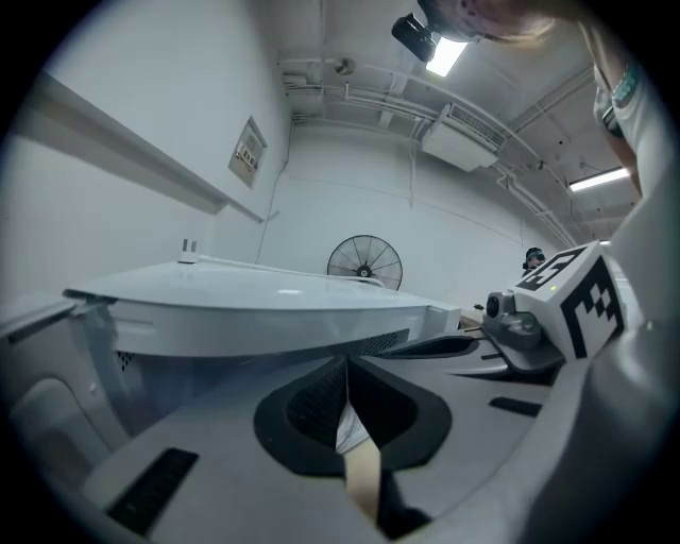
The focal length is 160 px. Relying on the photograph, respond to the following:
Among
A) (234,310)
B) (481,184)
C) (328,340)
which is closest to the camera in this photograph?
(234,310)

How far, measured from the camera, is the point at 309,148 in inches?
71.49

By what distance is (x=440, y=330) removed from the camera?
0.21 metres

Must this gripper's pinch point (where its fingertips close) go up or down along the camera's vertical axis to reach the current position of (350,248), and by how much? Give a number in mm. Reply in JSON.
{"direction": "up", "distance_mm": 332}

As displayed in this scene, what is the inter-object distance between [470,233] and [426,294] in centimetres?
120.7

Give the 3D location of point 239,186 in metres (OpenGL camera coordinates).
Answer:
(-0.892, 0.773, -1.156)

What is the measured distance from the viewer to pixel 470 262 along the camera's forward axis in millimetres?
2028

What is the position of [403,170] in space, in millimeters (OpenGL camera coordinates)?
(842, 1443, -1907)

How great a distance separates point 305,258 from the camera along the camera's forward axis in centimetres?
185.3

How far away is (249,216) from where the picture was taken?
1.50 metres

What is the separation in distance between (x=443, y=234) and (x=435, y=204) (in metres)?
0.44

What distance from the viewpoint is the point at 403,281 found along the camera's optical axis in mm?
1964

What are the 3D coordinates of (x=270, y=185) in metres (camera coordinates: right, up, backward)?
(-0.857, 1.074, -1.683)

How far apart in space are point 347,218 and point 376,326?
188.3 centimetres

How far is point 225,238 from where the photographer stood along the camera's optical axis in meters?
1.23

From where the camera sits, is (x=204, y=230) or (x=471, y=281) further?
(x=471, y=281)

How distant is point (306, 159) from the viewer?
1826 millimetres

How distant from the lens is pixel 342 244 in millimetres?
1616

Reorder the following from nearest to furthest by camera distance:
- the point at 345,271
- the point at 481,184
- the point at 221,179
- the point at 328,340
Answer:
the point at 328,340
the point at 221,179
the point at 345,271
the point at 481,184

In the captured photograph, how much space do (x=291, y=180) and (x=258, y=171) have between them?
1.694 feet

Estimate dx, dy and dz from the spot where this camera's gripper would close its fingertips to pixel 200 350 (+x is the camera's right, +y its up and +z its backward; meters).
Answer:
(-0.093, 0.008, 0.038)

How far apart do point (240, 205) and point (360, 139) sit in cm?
181.8

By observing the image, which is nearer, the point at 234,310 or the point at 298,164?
the point at 234,310

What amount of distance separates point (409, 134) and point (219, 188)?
2.49 m

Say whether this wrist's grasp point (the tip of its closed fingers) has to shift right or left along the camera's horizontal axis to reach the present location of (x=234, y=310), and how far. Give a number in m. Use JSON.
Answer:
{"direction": "left", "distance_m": 0.071}

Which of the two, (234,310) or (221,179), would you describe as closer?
(234,310)

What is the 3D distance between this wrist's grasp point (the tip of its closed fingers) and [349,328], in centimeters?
3.0
